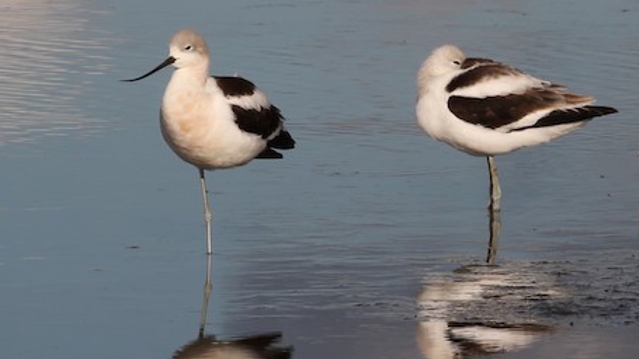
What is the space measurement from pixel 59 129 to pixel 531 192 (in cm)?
394

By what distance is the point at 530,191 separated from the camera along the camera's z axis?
14.0 meters

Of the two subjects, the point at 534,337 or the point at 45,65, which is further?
the point at 45,65

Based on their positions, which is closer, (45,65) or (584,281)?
(584,281)

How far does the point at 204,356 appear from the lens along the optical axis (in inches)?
381

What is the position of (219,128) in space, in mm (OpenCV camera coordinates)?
(-679, -349, 12998)

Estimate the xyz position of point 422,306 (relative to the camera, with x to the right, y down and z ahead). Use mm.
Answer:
(576, 714, 10694)

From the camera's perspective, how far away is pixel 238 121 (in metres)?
13.2

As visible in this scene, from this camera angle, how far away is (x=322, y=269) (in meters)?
11.5

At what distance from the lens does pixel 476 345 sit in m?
9.83

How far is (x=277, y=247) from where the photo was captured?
39.5 ft

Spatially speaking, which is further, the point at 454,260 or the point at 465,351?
the point at 454,260

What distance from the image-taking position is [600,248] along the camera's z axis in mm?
12035

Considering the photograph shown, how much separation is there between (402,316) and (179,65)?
342 cm

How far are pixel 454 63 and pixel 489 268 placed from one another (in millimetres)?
3578

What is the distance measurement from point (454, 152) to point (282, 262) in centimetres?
419

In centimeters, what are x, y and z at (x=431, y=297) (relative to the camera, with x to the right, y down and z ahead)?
(64, 68, 1089)

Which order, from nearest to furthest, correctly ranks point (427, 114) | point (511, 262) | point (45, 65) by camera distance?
point (511, 262) < point (427, 114) < point (45, 65)

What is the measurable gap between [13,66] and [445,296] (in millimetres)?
8112

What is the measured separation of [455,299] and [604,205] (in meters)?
2.65

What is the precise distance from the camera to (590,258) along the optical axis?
11.8 m

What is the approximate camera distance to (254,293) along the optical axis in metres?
11.0

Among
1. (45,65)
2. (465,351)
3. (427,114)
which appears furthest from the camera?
(45,65)
